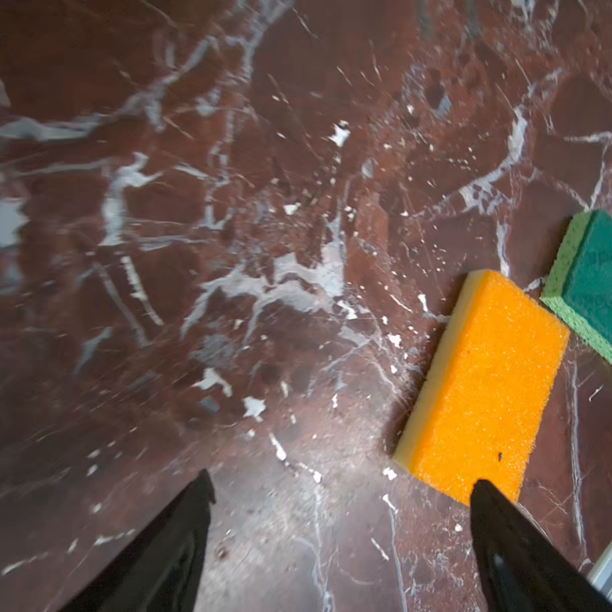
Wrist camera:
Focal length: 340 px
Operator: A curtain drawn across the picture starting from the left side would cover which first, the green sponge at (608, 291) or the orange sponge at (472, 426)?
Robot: The orange sponge
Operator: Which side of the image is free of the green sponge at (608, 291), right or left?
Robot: Left
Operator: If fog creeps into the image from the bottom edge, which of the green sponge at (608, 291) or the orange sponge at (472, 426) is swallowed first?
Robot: The orange sponge
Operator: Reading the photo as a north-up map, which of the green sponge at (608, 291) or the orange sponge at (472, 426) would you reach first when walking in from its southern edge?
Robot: The orange sponge
